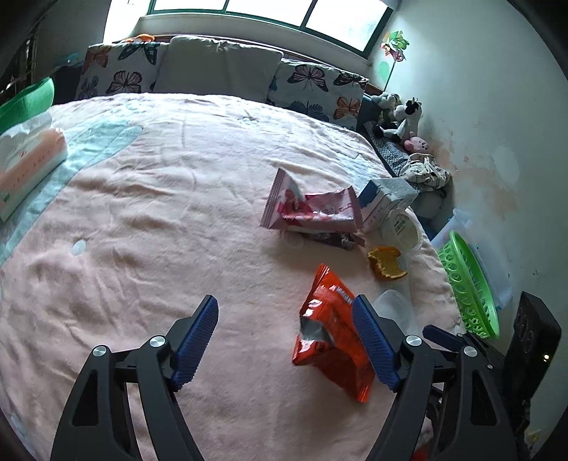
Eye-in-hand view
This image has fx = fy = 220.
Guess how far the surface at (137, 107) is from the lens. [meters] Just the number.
0.311
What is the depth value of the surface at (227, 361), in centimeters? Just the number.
14.2
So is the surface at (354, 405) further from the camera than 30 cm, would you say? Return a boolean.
false
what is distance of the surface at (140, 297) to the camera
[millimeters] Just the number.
146
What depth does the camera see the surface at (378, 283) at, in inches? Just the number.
9.5
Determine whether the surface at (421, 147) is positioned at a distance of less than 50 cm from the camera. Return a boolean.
false
